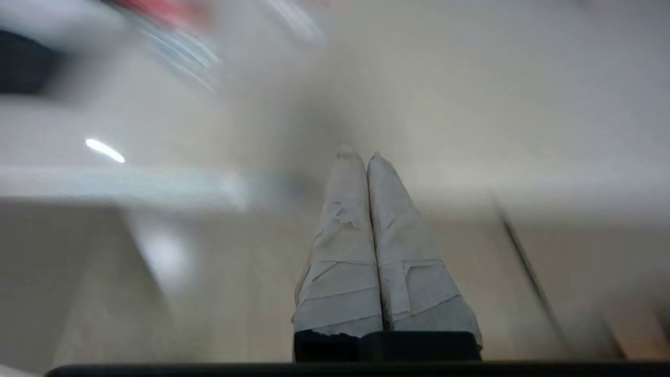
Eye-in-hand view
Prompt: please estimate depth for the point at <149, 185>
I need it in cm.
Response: 31.9

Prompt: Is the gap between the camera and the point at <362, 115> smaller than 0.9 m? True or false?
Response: true

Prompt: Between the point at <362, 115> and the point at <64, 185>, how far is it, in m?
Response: 0.312

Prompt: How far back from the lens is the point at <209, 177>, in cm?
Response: 32.7

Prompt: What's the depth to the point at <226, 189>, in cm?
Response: 32.7

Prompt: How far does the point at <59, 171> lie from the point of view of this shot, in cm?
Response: 30.5

